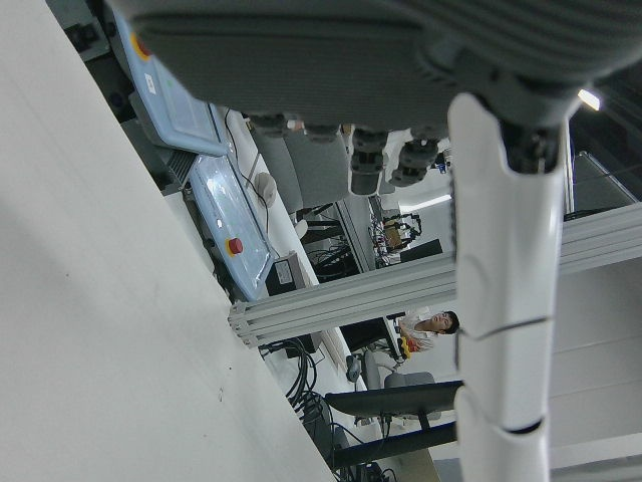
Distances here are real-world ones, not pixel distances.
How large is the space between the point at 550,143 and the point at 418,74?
0.086 ft

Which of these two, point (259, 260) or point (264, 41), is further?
point (259, 260)

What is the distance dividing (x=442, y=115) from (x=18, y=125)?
0.415 metres

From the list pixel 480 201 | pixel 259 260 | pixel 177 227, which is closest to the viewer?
pixel 480 201

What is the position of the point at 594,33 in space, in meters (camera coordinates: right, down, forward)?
(0.036, -0.027, 0.062)

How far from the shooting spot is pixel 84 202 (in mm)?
443

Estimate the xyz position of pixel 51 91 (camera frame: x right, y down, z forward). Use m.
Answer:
(-0.257, -0.140, 0.439)

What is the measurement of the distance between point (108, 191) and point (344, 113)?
44.9 centimetres

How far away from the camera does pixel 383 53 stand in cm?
8.0

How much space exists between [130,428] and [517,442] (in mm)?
383

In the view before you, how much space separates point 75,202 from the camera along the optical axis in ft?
1.413

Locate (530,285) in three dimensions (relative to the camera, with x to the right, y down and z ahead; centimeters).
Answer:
(4.6, 1.0, 10.3)

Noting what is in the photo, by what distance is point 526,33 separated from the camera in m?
0.063

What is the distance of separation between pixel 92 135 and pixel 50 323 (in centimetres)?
21.0

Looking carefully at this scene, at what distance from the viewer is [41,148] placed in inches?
16.05

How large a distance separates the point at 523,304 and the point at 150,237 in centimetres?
49.2

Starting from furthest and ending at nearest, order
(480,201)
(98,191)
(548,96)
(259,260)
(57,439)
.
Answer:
(259,260) → (98,191) → (57,439) → (480,201) → (548,96)

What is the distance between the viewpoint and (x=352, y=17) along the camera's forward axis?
75mm

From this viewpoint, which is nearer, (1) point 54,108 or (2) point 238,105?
(2) point 238,105

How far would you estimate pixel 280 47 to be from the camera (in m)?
0.080

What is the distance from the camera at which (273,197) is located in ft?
3.691

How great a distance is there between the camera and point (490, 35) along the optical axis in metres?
0.064
